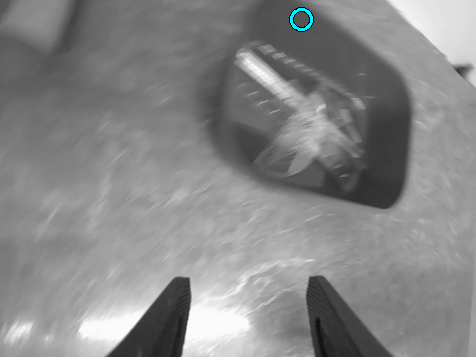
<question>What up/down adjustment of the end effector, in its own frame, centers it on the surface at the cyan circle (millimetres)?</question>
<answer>112 mm up</answer>
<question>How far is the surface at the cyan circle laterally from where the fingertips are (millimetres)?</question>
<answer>56 mm right</answer>
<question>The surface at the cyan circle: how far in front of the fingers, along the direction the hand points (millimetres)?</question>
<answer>184 mm</answer>
